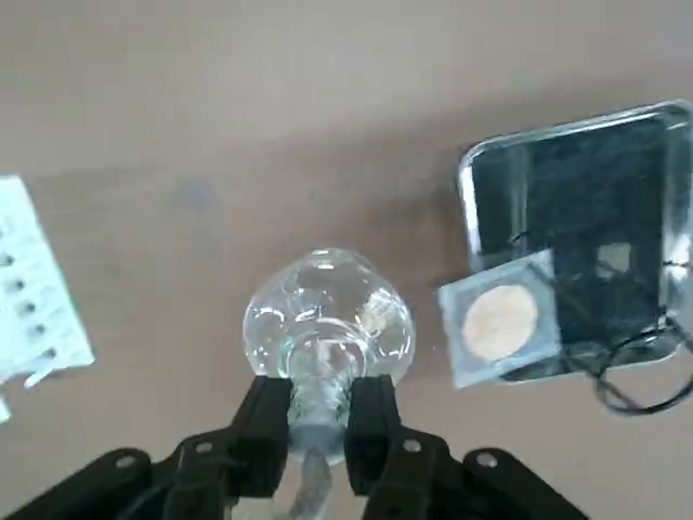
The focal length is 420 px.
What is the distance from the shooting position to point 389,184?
1.325 ft

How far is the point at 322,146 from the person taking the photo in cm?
39.4

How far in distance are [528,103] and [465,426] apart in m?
0.364

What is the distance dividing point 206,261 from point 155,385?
18.1 centimetres

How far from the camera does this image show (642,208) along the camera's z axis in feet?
1.308

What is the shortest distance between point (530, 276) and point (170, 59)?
39.8cm

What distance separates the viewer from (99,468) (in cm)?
8.7

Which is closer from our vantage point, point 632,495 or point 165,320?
point 165,320

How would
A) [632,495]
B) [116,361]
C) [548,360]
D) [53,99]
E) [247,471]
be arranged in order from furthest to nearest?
[632,495] → [116,361] → [548,360] → [53,99] → [247,471]

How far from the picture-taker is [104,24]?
365 millimetres

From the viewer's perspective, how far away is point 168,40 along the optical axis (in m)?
0.368

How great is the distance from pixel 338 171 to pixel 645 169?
28.6 centimetres

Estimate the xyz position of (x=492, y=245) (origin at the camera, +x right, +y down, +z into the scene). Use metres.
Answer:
(0.142, -0.019, 0.419)

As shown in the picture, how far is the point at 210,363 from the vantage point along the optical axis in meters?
0.487

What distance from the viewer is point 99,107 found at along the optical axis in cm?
39.1

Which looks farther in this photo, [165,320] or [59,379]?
[59,379]

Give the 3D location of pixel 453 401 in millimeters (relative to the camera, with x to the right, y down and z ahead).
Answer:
(121, 161, 490)

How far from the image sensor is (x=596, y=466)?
515 mm

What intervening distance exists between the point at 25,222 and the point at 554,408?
0.617 meters

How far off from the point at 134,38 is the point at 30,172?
6.91 inches

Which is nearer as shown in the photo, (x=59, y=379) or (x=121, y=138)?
(x=121, y=138)

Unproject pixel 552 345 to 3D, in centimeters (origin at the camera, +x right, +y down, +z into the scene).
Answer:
(22.1, 8.8, 45.3)

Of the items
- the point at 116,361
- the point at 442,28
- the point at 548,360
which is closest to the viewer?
the point at 442,28
